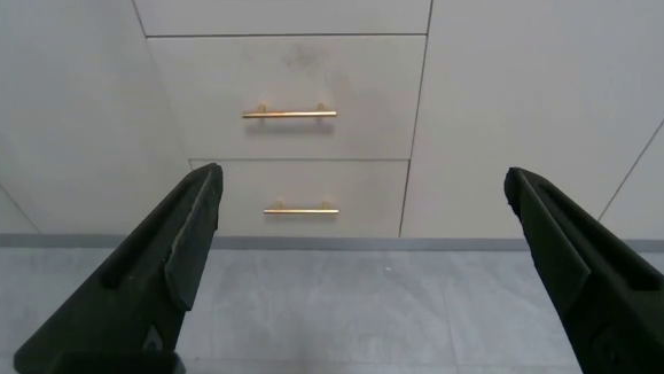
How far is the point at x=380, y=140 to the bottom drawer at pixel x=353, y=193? Around 139 mm
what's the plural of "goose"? geese
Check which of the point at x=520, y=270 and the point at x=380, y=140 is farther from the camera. The point at x=520, y=270
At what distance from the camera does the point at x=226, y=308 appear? Around 776 mm
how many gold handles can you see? two
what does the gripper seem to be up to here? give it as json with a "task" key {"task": "probably approaching a drawer to open or close it"}
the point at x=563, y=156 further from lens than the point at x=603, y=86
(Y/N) Y
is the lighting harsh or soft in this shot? soft and a bit dim
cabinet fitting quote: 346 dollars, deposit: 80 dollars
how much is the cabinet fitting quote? 346 dollars
